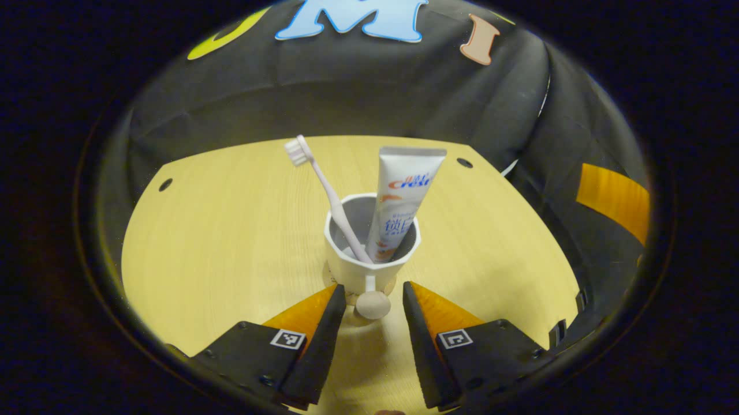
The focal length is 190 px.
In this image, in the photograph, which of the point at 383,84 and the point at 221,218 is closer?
the point at 221,218

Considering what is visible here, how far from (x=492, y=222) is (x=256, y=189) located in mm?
458

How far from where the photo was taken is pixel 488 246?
278 millimetres

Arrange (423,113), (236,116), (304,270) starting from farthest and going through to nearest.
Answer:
1. (423,113)
2. (236,116)
3. (304,270)

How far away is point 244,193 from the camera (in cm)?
26.8

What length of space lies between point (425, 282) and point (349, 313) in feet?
0.356

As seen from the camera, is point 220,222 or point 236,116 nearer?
point 220,222

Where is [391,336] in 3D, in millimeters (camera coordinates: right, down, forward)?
(22, 159, 165)

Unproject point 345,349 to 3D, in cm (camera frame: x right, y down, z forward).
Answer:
(-2.8, 16.9, 14.8)

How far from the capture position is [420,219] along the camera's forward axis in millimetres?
293

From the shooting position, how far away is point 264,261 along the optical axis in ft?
0.661

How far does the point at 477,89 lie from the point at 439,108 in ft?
0.499

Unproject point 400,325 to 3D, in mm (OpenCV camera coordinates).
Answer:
(34, 148, 176)

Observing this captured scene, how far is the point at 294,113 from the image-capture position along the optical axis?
15.10 inches

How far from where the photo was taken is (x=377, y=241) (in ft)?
0.458

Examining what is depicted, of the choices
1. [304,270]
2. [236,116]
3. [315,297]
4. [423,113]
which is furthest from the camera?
[423,113]

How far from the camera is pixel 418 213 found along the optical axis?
0.301 meters

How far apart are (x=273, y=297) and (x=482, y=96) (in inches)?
28.34

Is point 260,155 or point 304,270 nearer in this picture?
point 304,270

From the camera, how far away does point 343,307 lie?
12.4cm

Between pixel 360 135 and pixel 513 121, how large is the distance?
0.561m

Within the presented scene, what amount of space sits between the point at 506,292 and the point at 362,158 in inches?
16.36

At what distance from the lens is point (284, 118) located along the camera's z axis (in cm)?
38.7
